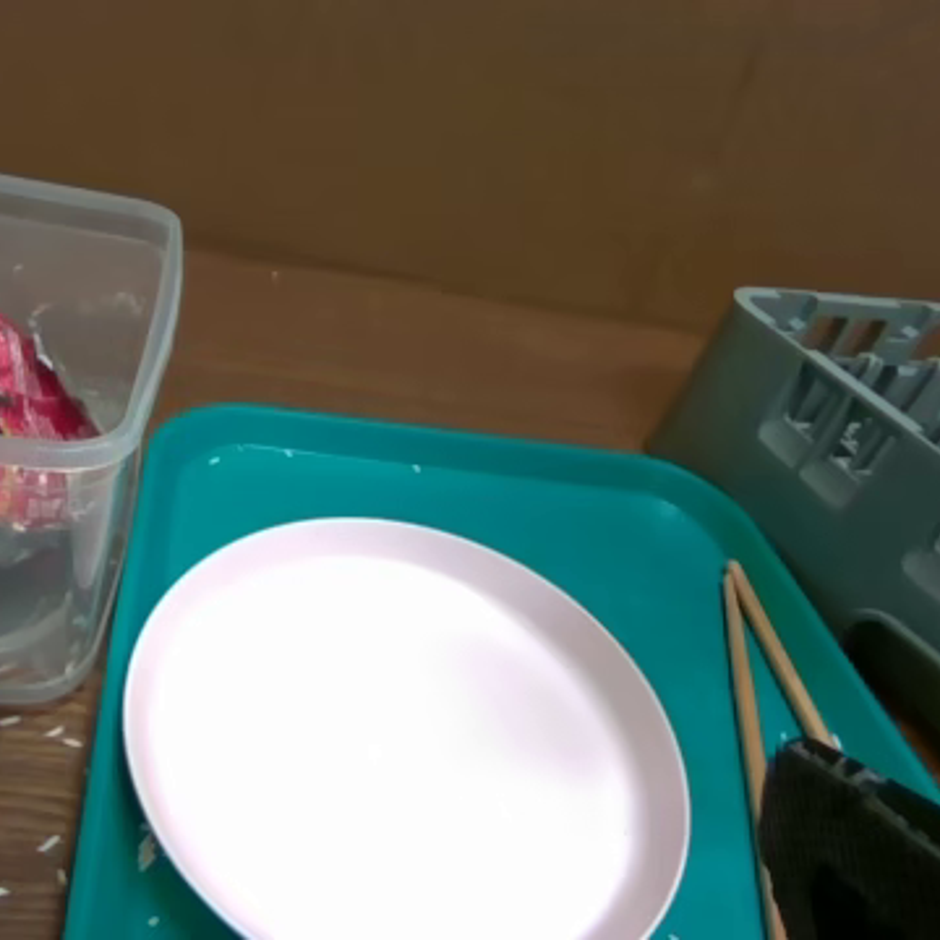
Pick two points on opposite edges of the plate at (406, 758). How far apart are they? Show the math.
Actual size ≈ 18.4 cm
Edges: (124, 729), (669, 729)
Size in the image = 669 - 124 = 545 px
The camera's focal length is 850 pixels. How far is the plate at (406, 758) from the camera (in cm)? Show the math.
Depth = focal length × actual size / size in the image = 850 × 18.4 / 545 = 28.7 cm
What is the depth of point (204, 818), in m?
0.25
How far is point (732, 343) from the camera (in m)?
0.45
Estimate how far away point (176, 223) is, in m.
0.35
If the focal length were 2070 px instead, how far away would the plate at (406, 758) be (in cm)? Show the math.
Depth = focal length × actual size / size in the image = 2070 × 18.4 / 545 = 69.9 cm
